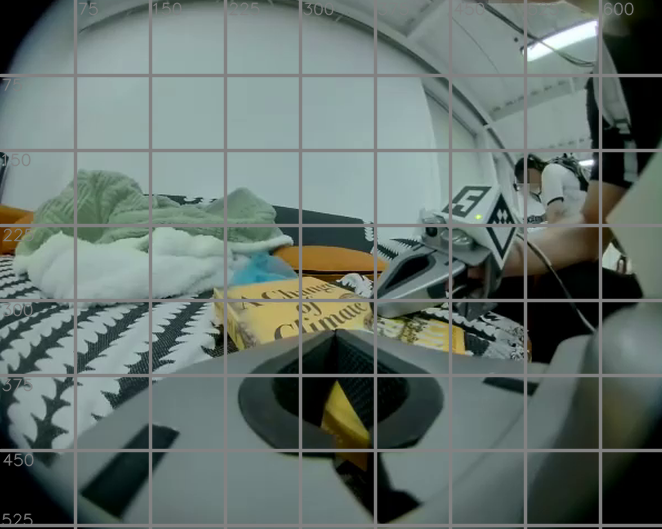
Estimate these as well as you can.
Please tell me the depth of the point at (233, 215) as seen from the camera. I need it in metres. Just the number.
0.409
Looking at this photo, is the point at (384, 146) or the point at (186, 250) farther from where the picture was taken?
point at (384, 146)
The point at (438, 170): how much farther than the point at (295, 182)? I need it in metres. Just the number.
0.368
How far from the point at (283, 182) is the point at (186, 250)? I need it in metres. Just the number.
0.524
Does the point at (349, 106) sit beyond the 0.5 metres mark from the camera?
yep
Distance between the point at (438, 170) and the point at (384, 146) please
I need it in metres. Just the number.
0.553
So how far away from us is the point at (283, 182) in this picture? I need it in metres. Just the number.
0.650
